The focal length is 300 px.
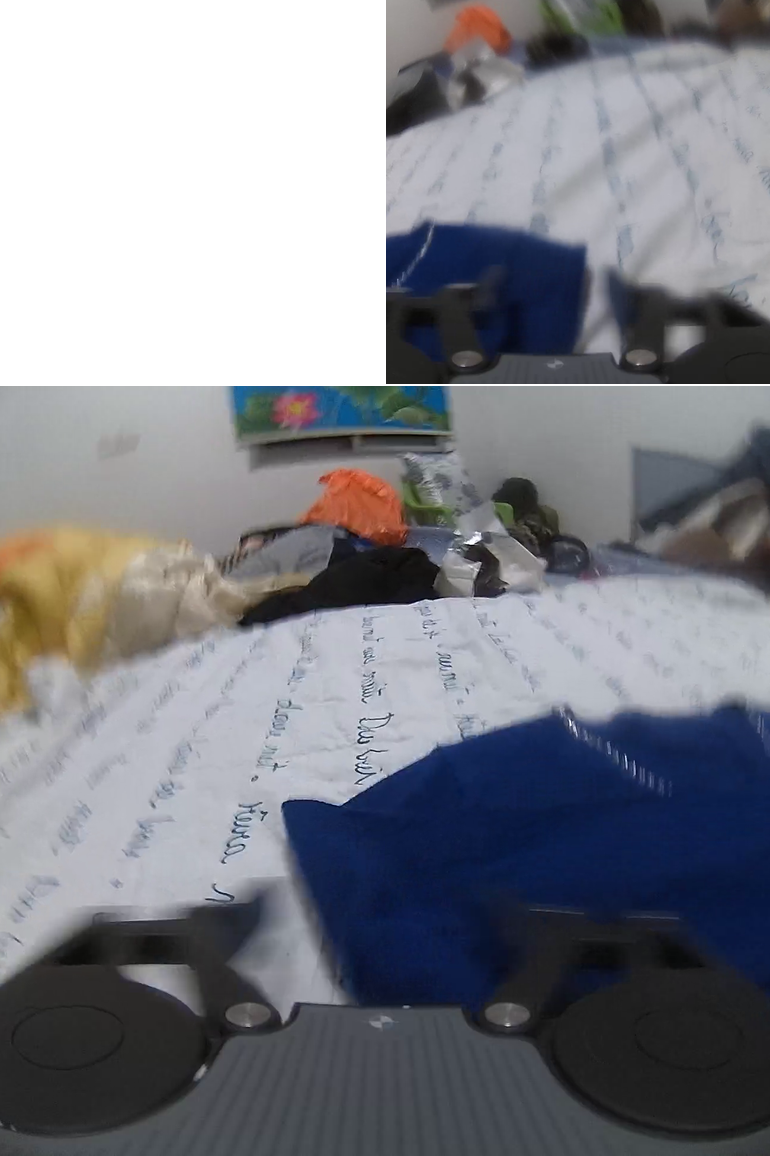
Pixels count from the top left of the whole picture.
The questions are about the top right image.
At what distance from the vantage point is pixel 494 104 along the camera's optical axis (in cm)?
49.2

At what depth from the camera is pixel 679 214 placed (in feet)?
0.654

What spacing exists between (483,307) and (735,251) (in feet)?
0.503

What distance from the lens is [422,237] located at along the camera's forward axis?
0.232 m

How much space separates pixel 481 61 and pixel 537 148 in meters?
0.428

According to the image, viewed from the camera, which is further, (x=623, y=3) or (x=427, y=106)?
(x=623, y=3)

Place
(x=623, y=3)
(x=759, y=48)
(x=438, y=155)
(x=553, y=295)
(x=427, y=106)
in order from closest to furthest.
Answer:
(x=553, y=295) → (x=438, y=155) → (x=759, y=48) → (x=427, y=106) → (x=623, y=3)

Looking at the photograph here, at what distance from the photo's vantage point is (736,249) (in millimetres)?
166

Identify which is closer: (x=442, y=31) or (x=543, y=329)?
(x=543, y=329)

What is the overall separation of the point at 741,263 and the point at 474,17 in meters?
1.491

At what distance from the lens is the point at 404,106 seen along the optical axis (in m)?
0.594

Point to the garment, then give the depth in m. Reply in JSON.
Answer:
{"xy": [447, 273], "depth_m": 0.196}

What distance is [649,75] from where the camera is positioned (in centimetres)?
43.7

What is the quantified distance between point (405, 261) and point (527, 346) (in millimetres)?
152

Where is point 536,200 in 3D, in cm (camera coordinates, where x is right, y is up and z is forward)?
(-3.5, -0.7, 24.6)

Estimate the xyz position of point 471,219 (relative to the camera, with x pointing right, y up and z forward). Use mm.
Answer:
(-92, -24, 244)

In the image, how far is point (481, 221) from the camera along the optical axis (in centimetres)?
23.9

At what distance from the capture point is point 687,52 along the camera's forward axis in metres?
0.479
